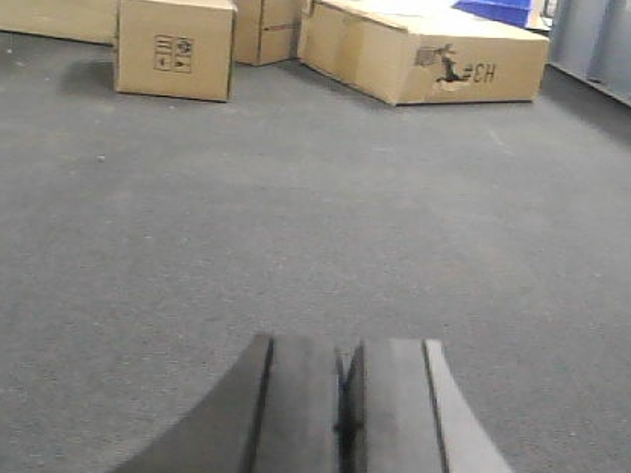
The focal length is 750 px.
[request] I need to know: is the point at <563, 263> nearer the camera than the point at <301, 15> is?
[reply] Yes.
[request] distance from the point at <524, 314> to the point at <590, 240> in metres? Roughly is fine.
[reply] 0.16 m.
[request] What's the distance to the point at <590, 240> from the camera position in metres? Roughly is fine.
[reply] 0.58 m.
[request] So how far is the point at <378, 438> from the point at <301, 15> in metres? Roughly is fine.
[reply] 0.98 m.
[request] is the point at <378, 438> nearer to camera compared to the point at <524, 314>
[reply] Yes.
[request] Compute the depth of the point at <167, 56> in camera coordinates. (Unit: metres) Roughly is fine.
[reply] 0.76 m.
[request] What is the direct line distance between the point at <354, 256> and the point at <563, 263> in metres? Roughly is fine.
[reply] 0.16 m.
